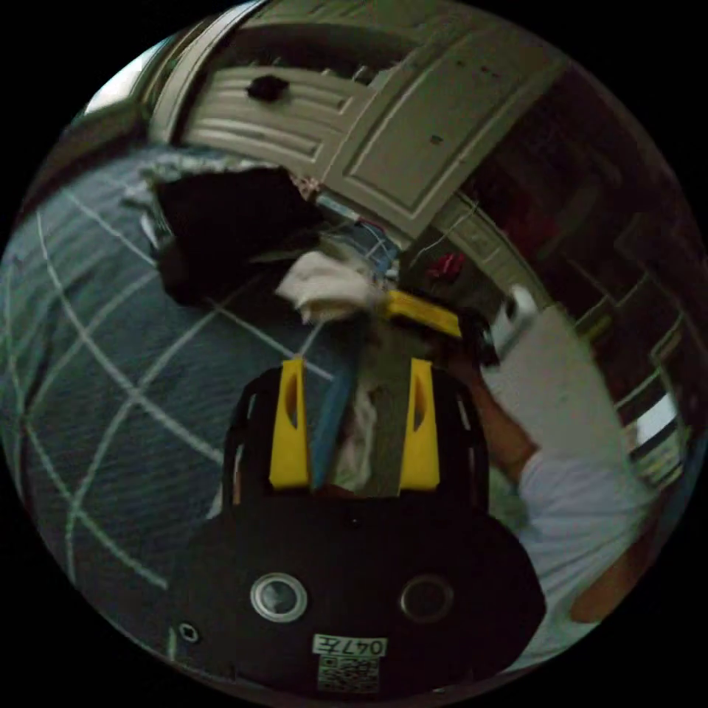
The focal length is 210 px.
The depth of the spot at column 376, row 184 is 82.1 cm.
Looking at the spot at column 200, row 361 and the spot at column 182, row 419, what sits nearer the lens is the spot at column 182, row 419.
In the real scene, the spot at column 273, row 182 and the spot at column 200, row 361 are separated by 49.3 cm, point to point.
